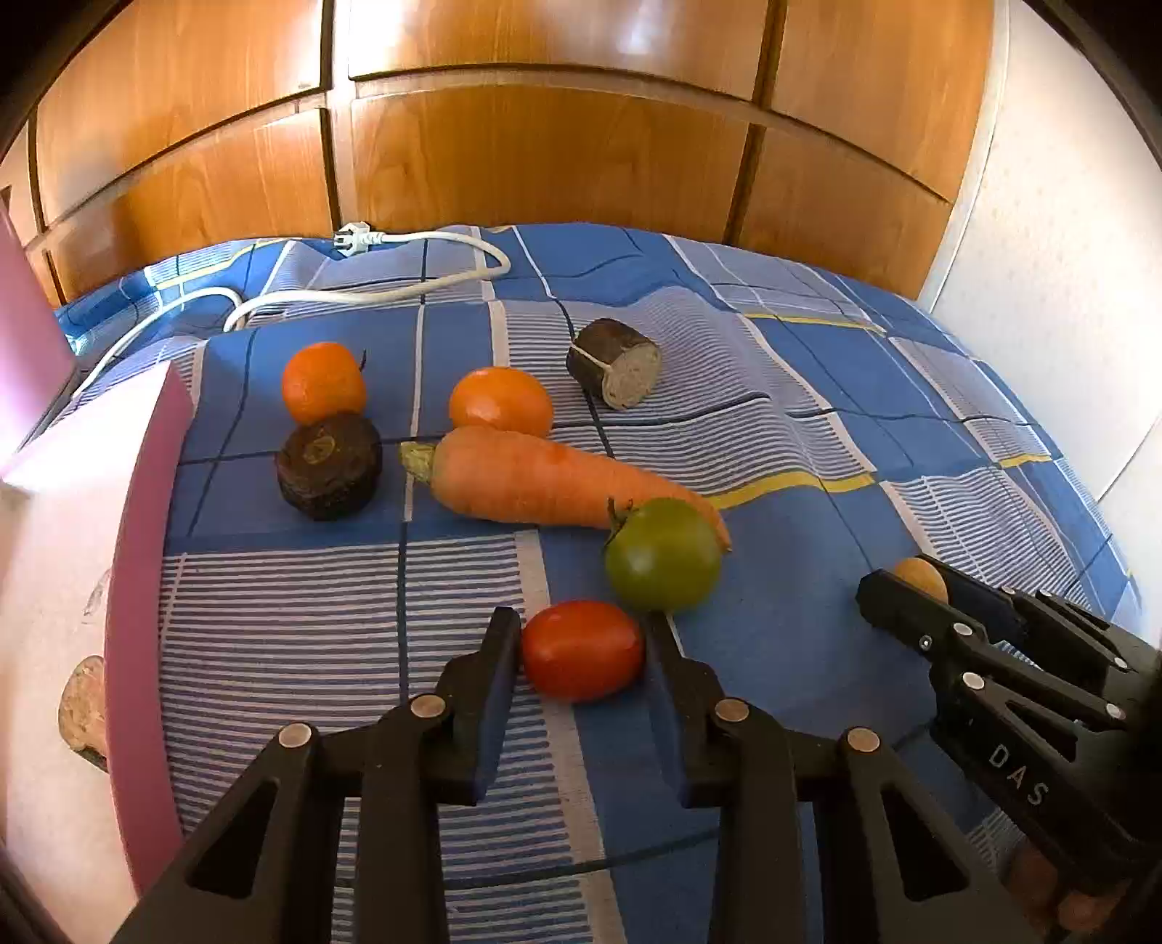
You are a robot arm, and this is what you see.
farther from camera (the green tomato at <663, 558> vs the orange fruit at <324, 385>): orange fruit
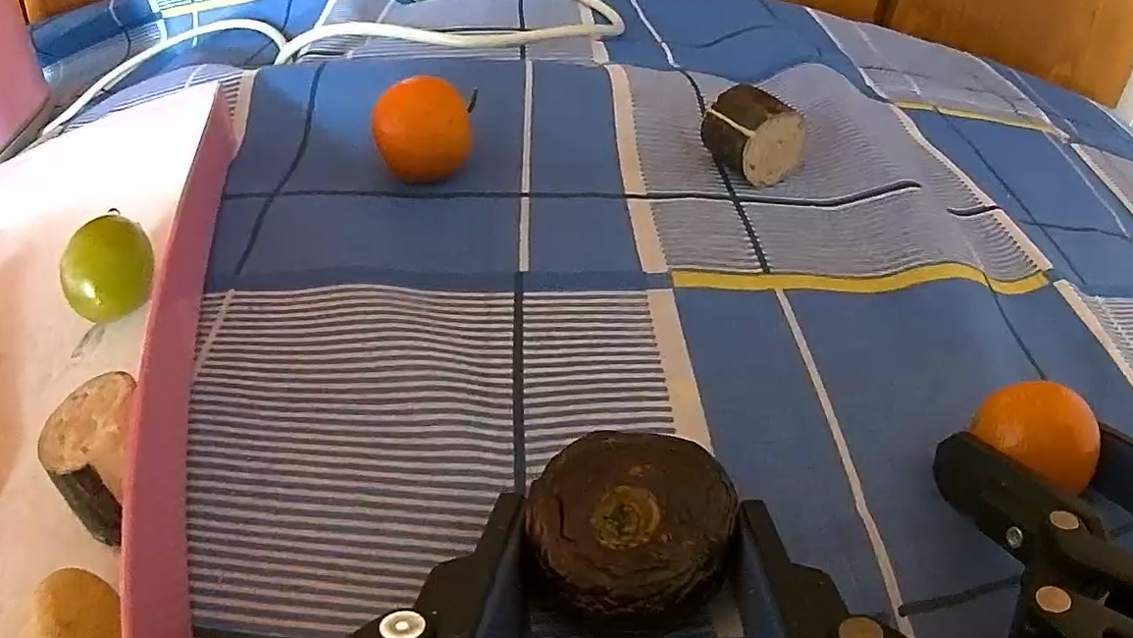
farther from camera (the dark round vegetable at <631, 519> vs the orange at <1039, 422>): orange
